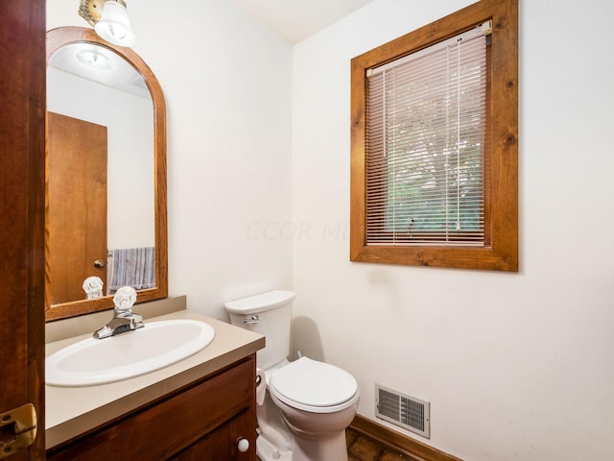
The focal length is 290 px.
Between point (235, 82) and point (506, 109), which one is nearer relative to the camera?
point (506, 109)

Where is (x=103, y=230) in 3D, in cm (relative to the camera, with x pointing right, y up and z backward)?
(-84, 0, -119)

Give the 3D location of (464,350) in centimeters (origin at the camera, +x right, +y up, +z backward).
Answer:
(75, -57, -137)

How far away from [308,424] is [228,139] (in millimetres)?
1457

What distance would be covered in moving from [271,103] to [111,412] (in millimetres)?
1751

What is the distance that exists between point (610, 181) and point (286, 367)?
1587 millimetres

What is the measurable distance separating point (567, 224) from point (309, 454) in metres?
1.46

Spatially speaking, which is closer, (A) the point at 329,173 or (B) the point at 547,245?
(B) the point at 547,245

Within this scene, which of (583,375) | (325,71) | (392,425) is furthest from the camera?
(325,71)

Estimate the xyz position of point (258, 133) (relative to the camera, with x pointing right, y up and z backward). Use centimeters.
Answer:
(-30, 60, -178)

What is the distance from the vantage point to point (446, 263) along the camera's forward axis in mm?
1401

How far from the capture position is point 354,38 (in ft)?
5.67

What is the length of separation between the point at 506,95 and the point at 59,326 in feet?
6.49

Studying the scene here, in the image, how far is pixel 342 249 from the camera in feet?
5.86

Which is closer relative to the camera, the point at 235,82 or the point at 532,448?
the point at 532,448

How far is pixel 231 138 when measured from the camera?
1.63m

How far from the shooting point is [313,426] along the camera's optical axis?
3.95 ft

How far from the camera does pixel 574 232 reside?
3.73 feet

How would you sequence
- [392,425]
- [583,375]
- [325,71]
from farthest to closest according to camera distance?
1. [325,71]
2. [392,425]
3. [583,375]

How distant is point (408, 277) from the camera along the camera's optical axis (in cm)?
154

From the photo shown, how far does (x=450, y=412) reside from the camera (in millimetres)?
1411

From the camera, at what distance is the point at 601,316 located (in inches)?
43.1

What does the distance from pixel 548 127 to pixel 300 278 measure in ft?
4.98
